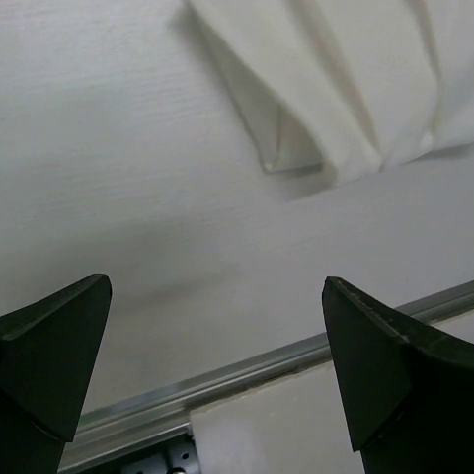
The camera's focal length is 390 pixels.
Project the fingertip-to-metal rail at (216, 380) vector onto the approach axis: how long is it?
=> 1.4 in
